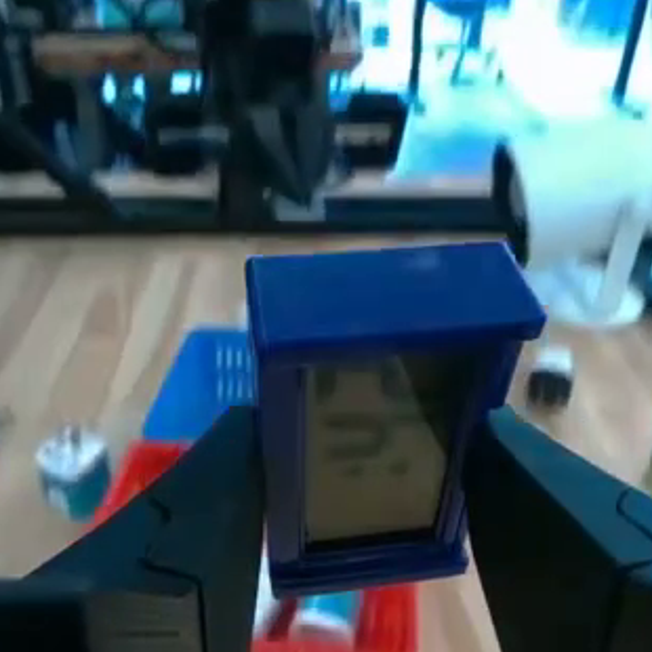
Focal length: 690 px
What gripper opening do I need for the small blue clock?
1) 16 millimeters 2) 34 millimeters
2
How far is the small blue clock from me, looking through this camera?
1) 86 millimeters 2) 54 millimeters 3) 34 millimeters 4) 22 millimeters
1
